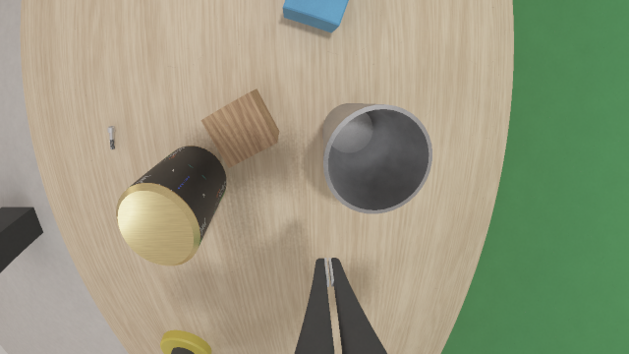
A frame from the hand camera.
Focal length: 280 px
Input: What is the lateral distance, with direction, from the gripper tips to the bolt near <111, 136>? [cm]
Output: left by 22.7 cm
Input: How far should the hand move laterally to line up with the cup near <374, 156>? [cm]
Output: right by 5.5 cm
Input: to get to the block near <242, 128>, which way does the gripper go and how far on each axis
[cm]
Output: left by 6.3 cm, up by 4.9 cm and forward by 11.3 cm
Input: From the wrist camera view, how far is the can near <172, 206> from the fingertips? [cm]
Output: 11.6 cm
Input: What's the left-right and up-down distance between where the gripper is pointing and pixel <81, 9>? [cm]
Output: left by 26.8 cm and up by 19.8 cm
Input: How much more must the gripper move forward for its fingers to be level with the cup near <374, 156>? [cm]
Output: 13.4 cm
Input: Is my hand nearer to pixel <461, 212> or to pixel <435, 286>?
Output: pixel <461, 212>
